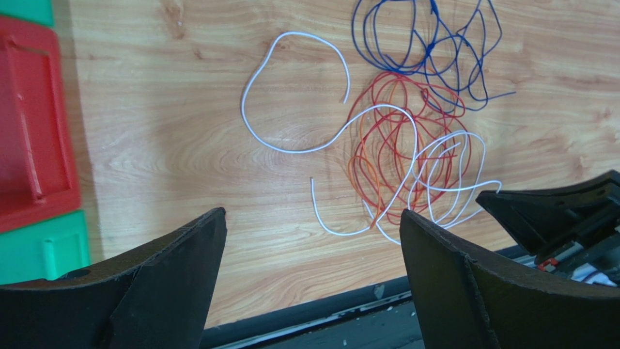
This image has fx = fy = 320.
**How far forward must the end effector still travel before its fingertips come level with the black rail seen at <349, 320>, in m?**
0.031 meters.

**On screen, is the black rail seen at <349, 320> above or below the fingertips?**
Below.

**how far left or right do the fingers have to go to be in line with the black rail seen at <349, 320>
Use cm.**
Right 4.4 centimeters.

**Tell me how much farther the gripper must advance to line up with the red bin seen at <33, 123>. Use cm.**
6.7 centimeters.

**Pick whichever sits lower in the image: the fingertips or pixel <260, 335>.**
Pixel <260, 335>.

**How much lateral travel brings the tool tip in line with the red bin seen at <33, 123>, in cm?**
Left 17.5 centimeters.

